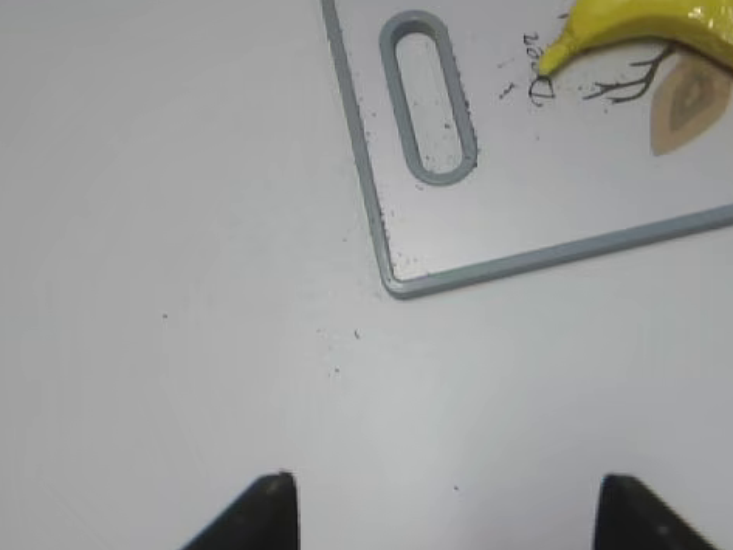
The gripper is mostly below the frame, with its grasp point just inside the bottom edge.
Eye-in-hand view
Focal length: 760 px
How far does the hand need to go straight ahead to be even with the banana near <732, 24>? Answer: The along-axis distance from the fingertips to the banana near <732, 24> works out to 317 millimetres.
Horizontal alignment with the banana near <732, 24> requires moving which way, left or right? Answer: With respect to the fingers, the banana near <732, 24> is located on the right.
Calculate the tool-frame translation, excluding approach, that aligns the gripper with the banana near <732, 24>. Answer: Aligning the claw with the banana near <732, 24> in the gripper frame takes 148 millimetres to the right and 82 millimetres up.
